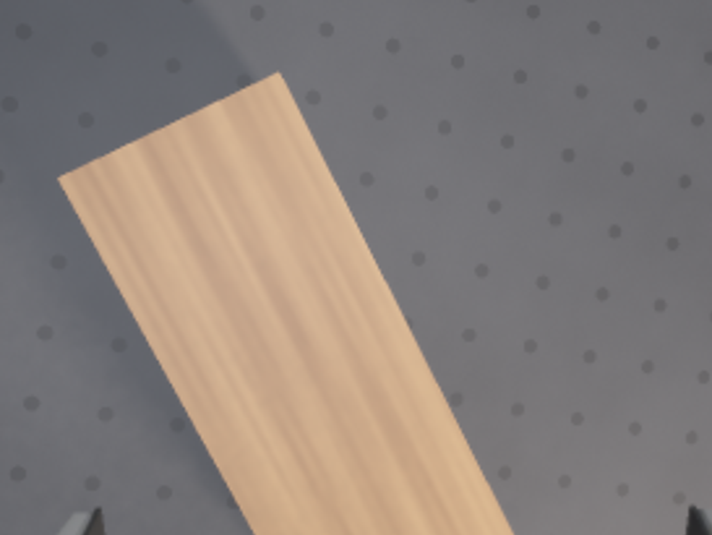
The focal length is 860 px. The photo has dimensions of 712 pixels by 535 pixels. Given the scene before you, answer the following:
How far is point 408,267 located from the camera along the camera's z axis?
0.23m

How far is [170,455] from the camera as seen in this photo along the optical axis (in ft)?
0.72

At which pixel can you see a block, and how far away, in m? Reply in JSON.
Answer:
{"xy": [309, 390], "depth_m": 0.179}

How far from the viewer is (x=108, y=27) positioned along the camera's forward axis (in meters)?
0.21

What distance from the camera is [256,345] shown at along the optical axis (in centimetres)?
17.7

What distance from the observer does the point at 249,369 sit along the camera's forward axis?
0.581 ft

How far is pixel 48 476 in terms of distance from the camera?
0.712 feet

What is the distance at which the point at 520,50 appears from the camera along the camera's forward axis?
0.23 m
